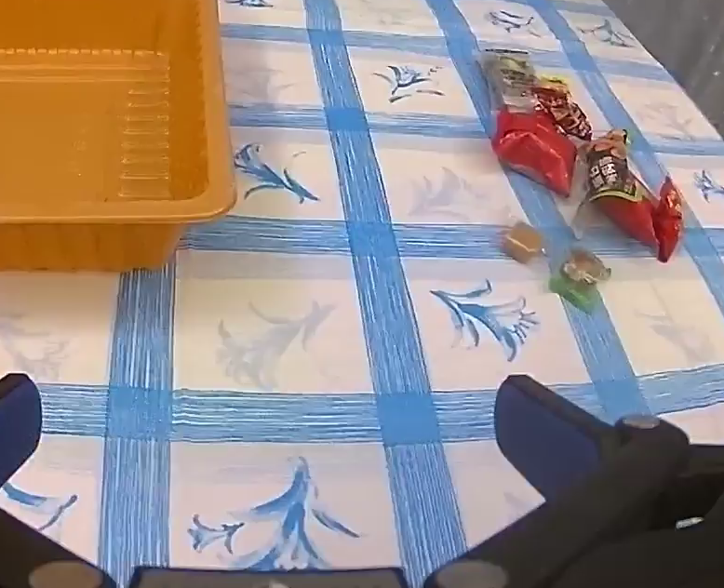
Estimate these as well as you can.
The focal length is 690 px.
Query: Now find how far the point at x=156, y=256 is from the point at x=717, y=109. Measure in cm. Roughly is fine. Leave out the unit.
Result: 130
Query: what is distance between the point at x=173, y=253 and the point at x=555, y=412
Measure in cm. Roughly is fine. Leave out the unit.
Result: 27
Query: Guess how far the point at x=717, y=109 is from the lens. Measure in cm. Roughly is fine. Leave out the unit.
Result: 126
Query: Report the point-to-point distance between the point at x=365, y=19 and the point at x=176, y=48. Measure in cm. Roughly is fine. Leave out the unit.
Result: 18
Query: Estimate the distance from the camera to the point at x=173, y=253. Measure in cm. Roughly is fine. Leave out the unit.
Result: 35
